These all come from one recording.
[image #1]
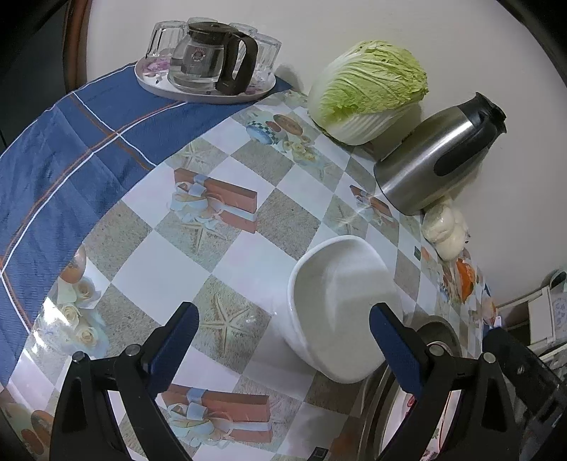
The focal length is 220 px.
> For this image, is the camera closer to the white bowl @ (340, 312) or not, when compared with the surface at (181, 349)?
No
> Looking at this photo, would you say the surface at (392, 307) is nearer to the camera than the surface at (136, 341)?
No
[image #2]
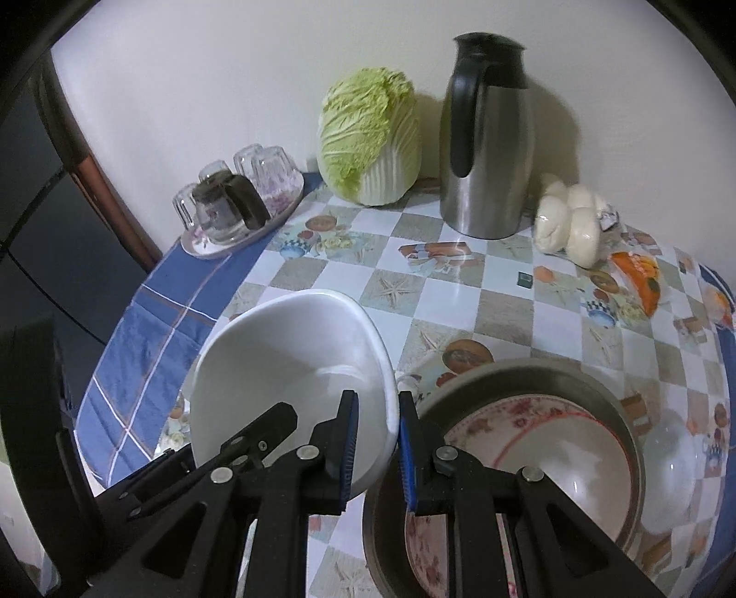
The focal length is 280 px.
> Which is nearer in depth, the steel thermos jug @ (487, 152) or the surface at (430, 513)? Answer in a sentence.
Of the steel thermos jug @ (487, 152) and the surface at (430, 513), nearest the camera position is the surface at (430, 513).
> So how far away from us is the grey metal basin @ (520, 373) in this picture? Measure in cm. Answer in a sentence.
In this image, the depth of the grey metal basin @ (520, 373) is roughly 19.9 cm.
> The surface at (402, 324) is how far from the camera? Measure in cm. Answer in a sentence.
In this image, the depth of the surface at (402, 324) is roughly 30.4 cm.
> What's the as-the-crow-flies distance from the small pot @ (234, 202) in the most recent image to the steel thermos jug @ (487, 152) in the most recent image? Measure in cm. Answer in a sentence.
As the crow flies, the small pot @ (234, 202) in the most recent image to the steel thermos jug @ (487, 152) in the most recent image is 37.4 cm.
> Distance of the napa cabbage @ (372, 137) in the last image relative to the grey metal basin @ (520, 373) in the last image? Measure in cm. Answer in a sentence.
Going straight from the grey metal basin @ (520, 373) in the last image to the napa cabbage @ (372, 137) in the last image covers 30.9 cm.
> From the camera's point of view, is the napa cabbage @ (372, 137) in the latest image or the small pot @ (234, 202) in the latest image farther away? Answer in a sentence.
Comparing the small pot @ (234, 202) in the latest image with the napa cabbage @ (372, 137) in the latest image, the object at greater depth is the small pot.
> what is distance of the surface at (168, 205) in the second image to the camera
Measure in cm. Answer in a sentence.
The distance between the camera and the surface at (168, 205) in the second image comes out to 77.1 cm.
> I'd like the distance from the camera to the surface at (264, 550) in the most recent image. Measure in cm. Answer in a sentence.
The surface at (264, 550) in the most recent image appears at a camera distance of 4.2 cm.
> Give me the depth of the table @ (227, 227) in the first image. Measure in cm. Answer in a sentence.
Relative to the camera, the table @ (227, 227) in the first image sits at a depth of 20.2 cm.
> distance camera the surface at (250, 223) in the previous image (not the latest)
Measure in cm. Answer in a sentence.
Looking through the camera, the surface at (250, 223) in the previous image (not the latest) is about 21.5 cm away.
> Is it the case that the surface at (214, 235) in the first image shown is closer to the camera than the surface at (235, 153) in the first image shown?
Yes
